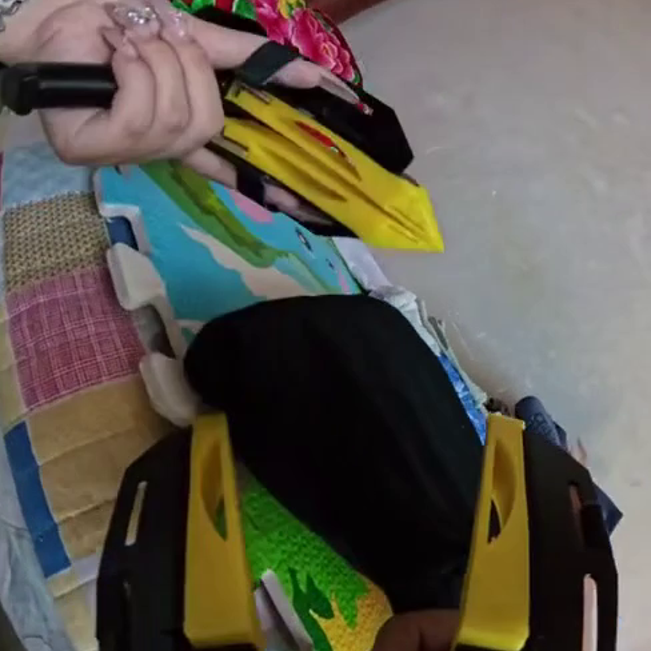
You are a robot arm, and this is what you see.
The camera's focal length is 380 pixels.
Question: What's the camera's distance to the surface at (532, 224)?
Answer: The camera is 1347 mm from the surface at (532, 224).

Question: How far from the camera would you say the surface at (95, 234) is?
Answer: I'd say 271 mm.

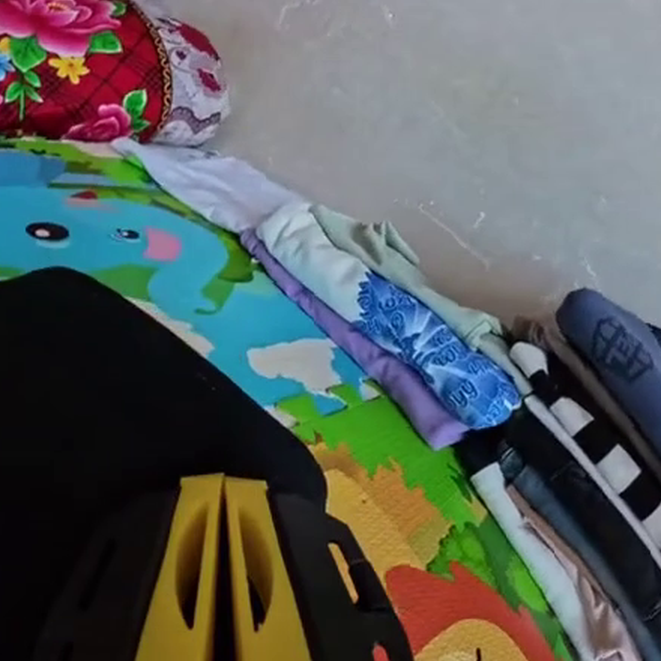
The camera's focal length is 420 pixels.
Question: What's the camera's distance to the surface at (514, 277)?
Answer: The camera is 970 mm from the surface at (514, 277).

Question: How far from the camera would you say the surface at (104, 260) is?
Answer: I'd say 533 mm.

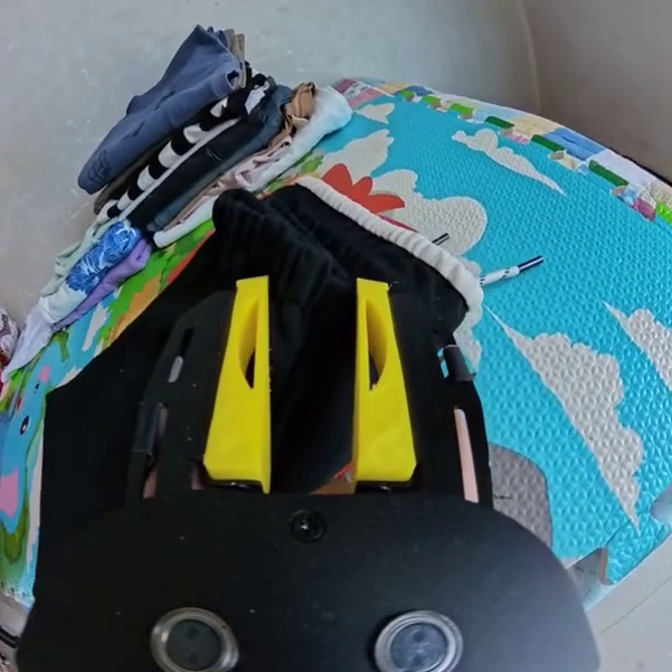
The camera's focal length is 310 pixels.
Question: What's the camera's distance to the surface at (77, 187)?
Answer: The camera is 868 mm from the surface at (77, 187).

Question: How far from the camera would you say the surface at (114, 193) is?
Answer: I'd say 636 mm.

